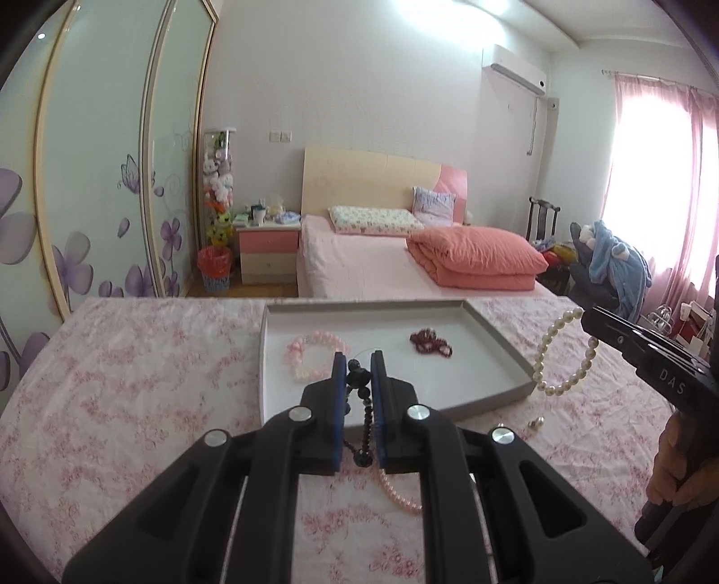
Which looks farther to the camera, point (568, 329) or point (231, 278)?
point (231, 278)

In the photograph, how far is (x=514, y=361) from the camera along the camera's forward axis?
0.336 meters

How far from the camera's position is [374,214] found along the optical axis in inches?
79.31

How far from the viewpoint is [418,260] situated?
1.560 meters

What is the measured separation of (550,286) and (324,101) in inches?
104.65

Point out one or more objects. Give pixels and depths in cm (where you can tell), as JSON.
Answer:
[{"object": "tray", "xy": [496, 334], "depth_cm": 37.9}, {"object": "dark red bead strand", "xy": [428, 342]}, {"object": "pink bead bracelet", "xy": [314, 355]}, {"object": "pink pearl strand", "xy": [399, 491]}]

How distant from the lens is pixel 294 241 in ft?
6.363

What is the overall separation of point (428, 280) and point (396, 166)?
4.135 ft

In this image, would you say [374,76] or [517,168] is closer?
[374,76]

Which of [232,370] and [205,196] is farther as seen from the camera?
[205,196]

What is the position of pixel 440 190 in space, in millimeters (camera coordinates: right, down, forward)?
(738, -931, 2302)

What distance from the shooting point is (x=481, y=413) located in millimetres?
275

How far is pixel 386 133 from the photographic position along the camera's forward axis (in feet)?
6.739

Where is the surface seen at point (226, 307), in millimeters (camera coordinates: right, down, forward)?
(-216, 23, 414)

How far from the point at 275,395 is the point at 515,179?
3.208 metres

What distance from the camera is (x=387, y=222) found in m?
1.911

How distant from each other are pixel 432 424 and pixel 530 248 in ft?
5.302

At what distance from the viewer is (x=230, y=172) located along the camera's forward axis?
178.3 centimetres
